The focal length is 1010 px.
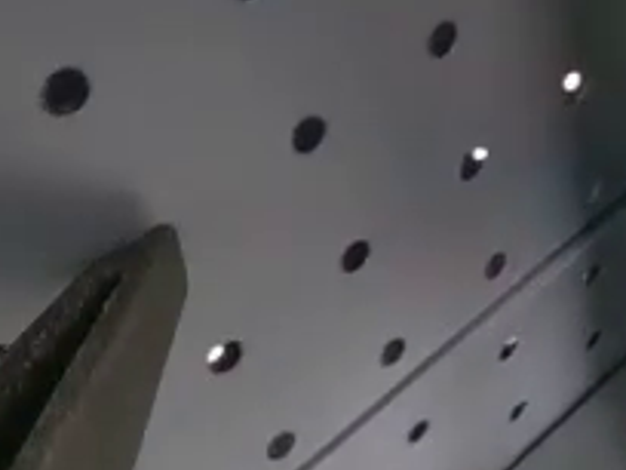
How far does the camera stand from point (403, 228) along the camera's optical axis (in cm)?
16.0

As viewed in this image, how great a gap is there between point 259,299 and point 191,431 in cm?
2.3

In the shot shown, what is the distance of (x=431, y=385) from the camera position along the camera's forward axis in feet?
0.61

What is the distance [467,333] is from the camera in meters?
0.18

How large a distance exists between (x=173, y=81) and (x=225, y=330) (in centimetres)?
4.0

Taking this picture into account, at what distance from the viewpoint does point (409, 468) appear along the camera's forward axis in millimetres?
195

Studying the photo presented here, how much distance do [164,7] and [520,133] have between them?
7.1 centimetres

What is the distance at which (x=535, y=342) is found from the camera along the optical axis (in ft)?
0.66

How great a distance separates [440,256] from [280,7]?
0.190 ft

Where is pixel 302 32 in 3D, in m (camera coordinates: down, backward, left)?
(-0.025, -0.130, 0.001)

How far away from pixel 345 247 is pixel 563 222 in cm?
5.4

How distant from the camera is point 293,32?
0.13 m

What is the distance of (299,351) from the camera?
0.16 m

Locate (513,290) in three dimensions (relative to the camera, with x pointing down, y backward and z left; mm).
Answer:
(11, -189, -39)

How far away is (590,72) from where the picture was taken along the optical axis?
0.558ft

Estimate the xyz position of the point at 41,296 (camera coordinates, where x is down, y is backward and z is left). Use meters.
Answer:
(0.008, -0.126, 0.031)

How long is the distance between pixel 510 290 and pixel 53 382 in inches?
4.10

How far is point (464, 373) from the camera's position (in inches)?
7.51
